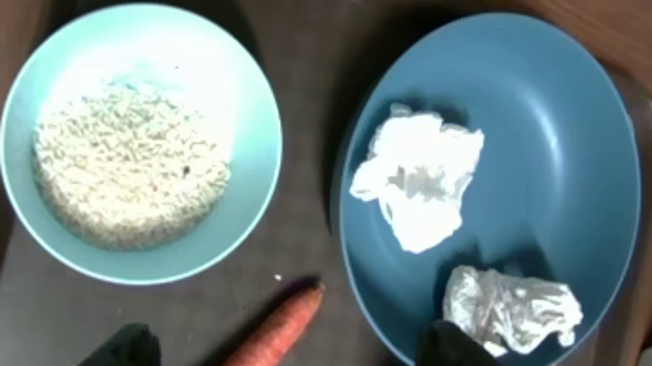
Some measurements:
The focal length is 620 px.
[request] What size is the wrapper near (x=503, y=308) along its longest edge?
[A] 12 cm
[B] 31 cm
[C] 7 cm
[D] 19 cm
[reply] [C] 7 cm
[request] open gripper how much for the tissue near (x=416, y=171), in cm? No need to be exact.
[reply] 6 cm
[request] Does the wrapper near (x=503, y=308) measure less than 10 cm from side to side?
[A] No
[B] Yes
[reply] [B] Yes
[request] What's the spatial distance between the tissue near (x=416, y=171) and the wrapper near (x=503, y=308)?
[A] 18 cm
[B] 9 cm
[reply] [B] 9 cm
